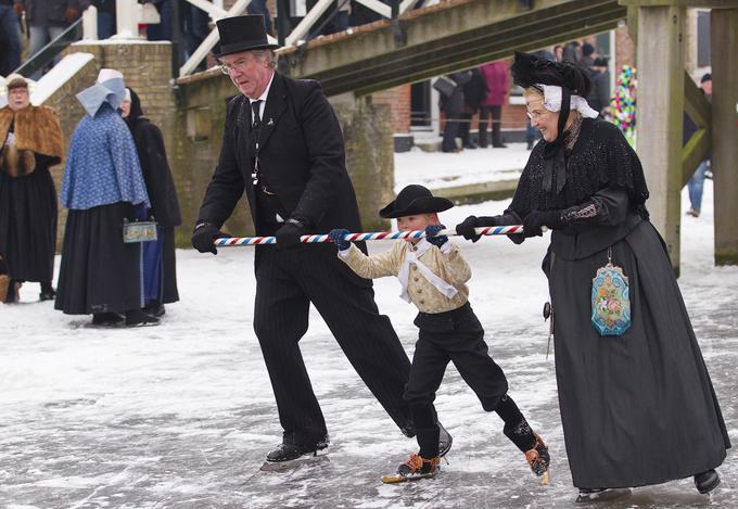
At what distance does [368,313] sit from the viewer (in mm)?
6762

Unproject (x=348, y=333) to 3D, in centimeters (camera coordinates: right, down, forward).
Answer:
(-9, 34, 675)

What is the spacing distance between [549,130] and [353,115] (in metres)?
12.2

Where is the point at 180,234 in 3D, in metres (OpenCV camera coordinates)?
(-2.07, -0.22, 17.27)

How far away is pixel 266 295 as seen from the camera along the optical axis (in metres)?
6.79

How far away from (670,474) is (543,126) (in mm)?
1405

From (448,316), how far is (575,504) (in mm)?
904

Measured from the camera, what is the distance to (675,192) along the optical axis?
41.9 ft

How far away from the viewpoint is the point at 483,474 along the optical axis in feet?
21.6

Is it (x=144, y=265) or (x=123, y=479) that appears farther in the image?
(x=144, y=265)

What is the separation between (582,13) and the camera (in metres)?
15.3

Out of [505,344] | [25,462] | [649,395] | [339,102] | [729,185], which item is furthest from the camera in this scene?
[339,102]

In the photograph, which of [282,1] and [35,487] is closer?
[35,487]

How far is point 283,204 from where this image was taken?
670cm

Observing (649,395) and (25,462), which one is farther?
(25,462)

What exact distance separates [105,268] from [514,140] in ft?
64.4

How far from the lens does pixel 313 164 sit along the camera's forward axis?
667 cm

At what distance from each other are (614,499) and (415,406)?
905mm

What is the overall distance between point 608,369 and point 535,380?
293 centimetres

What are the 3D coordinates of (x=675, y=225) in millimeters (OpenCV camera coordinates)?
(2518, -241, 12883)

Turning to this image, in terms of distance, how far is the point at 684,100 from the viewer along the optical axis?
43.3ft

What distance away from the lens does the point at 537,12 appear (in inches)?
557

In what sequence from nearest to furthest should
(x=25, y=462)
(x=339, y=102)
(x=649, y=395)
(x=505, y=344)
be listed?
1. (x=649, y=395)
2. (x=25, y=462)
3. (x=505, y=344)
4. (x=339, y=102)
